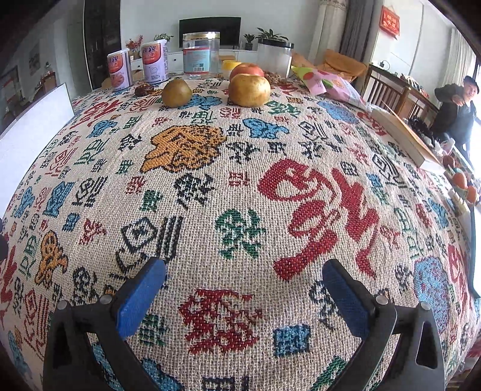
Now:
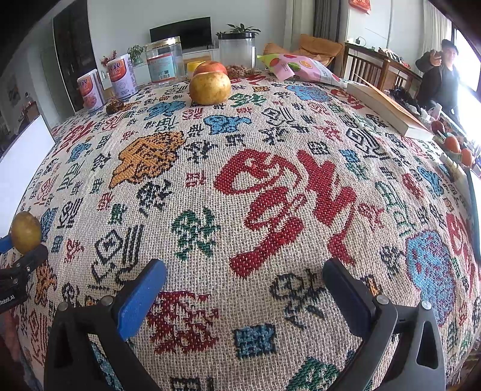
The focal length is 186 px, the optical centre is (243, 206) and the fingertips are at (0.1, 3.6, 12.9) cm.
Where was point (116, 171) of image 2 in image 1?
[149, 156]
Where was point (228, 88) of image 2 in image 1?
[268, 94]
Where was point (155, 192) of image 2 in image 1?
[195, 184]
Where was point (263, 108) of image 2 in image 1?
[299, 120]
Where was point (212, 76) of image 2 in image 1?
[256, 79]
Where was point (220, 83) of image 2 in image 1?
[262, 88]
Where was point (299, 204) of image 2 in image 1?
[334, 218]
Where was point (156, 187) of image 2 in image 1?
[197, 180]
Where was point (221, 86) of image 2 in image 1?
[262, 91]
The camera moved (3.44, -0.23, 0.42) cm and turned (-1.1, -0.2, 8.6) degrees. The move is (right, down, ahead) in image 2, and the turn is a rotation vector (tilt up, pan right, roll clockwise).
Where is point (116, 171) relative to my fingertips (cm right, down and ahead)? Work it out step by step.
In image 1: (149, 156)
Lens distortion: too large to triangulate
Depth by eye ≈ 16.6 cm
Right of the camera ≈ -13.9 cm
Down from the camera ≈ -3.8 cm
Offset = (right, down, depth) − fingertips = (-13.9, -3.8, 16.6) − (0.1, 3.6, 12.9) = (-14.0, -7.4, 3.7) cm
Would the fingertips close on that exact spot? no
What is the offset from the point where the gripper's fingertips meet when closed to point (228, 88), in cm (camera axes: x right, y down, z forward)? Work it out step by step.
In image 1: (268, 94)
Lens distortion: too large to triangulate
Depth by eye ≈ 23.2 cm
Right of the camera ≈ -2.2 cm
Down from the camera ≈ -17.4 cm
Offset = (right, down, depth) − fingertips = (-2.2, -17.4, 23.2) − (0.1, 3.6, 12.9) = (-2.3, -21.0, 10.3) cm
Would the fingertips close on that exact spot? no
